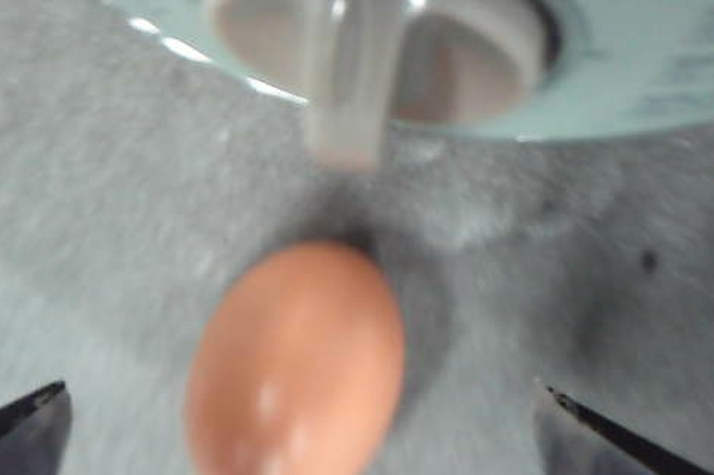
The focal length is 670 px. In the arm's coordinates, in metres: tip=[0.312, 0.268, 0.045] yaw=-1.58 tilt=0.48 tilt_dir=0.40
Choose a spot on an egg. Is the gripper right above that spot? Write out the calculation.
Egg: pixel (297, 383)
Going straight down, the gripper lands at: (315, 401)
Error right in the image: about -0.002 m
Error up in the image: about 0.004 m
Image right, in the arm's axes = (cos(yaw), sin(yaw)) = (cos(-1.58), sin(-1.58)) = (-0.009, -1.000)
Image up, in the arm's axes = (-sin(yaw), cos(yaw)) = (1.000, -0.009)
Move = error right * image right + error up * image up = -0.002 * (-0.009, -1.000) + 0.004 * (1.000, -0.009) = (0.004, 0.002) m
Target = tip + move = (0.312, 0.268) + (0.004, 0.002) = (0.316, 0.270) m
Length of the move = sqrt(0.004^2 + 0.002^2) = 0.004 m
Lined up (within 0.02 m)? 0.004 < 0.02, so yes
